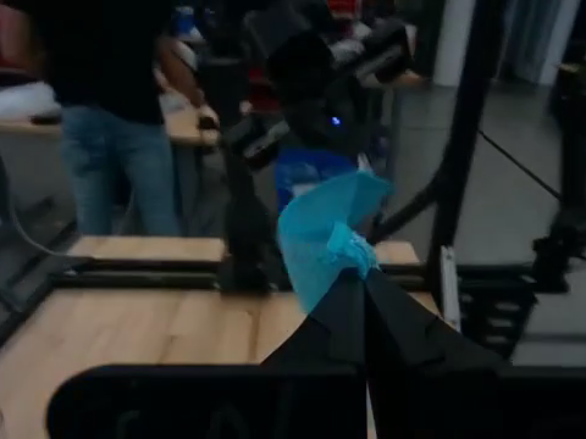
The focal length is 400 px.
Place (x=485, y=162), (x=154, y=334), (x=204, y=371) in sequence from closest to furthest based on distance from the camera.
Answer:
(x=204, y=371), (x=154, y=334), (x=485, y=162)

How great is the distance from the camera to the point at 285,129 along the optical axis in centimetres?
36.4

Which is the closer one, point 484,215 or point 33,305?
point 33,305

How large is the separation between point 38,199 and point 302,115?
10.555 ft

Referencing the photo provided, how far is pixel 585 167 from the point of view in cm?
66.2

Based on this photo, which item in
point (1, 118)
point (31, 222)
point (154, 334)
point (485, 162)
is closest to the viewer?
point (154, 334)

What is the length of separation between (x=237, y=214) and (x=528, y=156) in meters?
3.881

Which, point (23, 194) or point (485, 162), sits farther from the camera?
point (485, 162)

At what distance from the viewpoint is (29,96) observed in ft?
7.558

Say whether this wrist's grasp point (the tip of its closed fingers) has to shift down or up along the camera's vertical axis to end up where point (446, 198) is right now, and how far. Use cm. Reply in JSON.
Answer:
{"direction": "up", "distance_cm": 5.8}

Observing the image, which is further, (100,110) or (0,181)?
(0,181)

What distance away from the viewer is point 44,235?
8.854 feet

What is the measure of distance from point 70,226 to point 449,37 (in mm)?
4551

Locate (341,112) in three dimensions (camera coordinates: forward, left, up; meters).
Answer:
(0.332, -0.041, 0.090)

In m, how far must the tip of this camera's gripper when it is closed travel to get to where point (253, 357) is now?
0.555

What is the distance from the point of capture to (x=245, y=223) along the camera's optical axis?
715 millimetres

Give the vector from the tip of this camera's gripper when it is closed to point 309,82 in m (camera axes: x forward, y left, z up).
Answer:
(0.226, 0.006, 0.136)

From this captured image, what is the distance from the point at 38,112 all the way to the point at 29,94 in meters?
0.106

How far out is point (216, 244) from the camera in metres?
0.897

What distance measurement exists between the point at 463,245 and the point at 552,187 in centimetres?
135.5

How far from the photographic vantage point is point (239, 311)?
0.716 m

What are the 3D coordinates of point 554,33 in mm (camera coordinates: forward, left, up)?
(4881, -3452, 2461)

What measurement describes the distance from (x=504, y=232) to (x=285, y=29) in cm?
259.5

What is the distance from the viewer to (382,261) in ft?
2.741

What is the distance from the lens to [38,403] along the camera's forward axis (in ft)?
1.838

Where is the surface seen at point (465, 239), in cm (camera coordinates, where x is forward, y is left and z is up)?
(241.9, -110.1, -12.8)

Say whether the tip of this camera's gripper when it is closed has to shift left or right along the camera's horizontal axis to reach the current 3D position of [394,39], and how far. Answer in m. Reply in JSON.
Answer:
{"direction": "right", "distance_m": 0.069}
